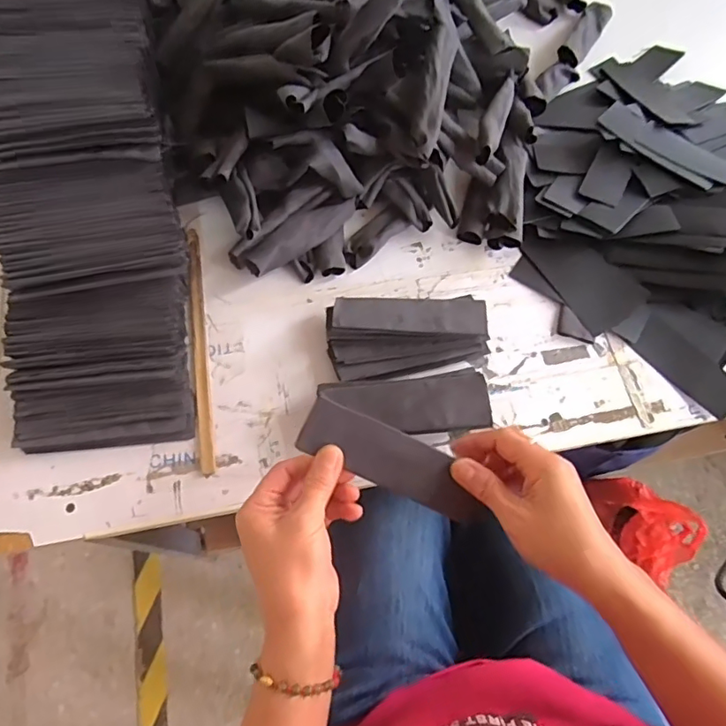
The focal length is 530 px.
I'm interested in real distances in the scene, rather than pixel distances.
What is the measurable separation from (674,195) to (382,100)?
354 millimetres

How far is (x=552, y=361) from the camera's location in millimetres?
555

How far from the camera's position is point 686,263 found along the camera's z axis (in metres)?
0.567

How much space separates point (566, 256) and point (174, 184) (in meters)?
0.446

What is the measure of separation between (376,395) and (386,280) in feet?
0.506

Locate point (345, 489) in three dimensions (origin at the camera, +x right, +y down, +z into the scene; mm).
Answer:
(-13, 98, 405)

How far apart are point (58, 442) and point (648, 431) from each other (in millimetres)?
566

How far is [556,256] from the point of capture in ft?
1.909

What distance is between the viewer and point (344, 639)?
47.9cm

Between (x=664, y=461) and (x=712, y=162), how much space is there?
90.8cm

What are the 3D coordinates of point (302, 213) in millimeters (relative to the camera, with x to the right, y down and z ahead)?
(-65, -160, 563)

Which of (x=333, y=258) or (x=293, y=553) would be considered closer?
(x=293, y=553)

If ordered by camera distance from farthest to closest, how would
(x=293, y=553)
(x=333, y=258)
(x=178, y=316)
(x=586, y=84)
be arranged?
(x=586, y=84) > (x=333, y=258) > (x=178, y=316) > (x=293, y=553)

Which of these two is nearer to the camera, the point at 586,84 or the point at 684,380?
the point at 684,380

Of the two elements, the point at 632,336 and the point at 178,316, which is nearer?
the point at 178,316

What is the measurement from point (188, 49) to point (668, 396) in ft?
2.111

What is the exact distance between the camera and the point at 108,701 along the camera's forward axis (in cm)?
107.0

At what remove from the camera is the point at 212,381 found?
52.0 cm

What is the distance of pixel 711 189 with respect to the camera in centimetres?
59.1

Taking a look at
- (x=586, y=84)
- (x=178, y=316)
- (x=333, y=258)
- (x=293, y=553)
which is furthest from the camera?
(x=586, y=84)

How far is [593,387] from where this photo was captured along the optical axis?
1.785ft

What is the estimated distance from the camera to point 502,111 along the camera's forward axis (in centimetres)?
57.5

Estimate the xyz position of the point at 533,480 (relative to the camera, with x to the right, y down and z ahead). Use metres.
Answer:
(0.120, 0.083, 0.370)
